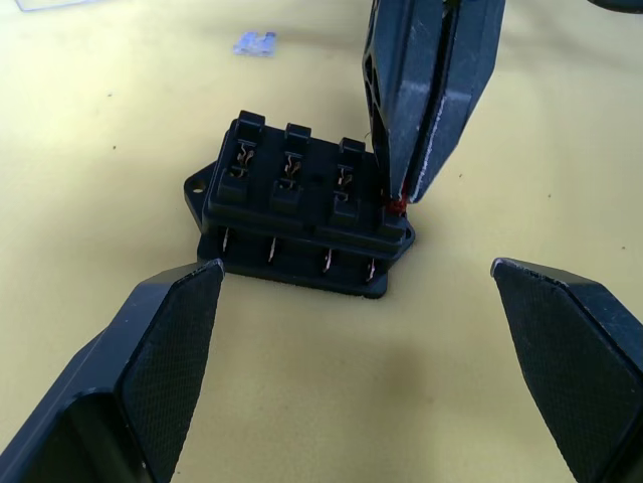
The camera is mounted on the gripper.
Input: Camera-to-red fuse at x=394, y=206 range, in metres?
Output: 0.117
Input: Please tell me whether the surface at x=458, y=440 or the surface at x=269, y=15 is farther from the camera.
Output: surface at x=269, y=15
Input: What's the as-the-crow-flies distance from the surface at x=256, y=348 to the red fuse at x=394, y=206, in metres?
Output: 0.060
